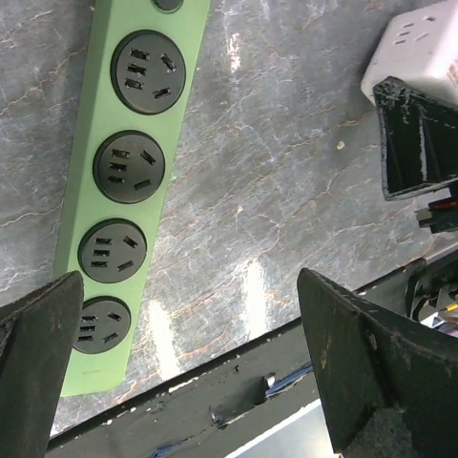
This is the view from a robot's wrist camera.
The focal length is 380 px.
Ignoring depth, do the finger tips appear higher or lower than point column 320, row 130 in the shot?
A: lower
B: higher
A
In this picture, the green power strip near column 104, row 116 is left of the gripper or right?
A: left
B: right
A
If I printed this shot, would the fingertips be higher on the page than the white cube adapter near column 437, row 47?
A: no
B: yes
A
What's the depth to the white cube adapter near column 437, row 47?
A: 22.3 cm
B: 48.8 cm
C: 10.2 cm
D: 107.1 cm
A
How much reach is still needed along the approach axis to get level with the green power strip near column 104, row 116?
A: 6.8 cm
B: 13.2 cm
A
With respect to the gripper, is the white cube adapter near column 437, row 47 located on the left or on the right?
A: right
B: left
A
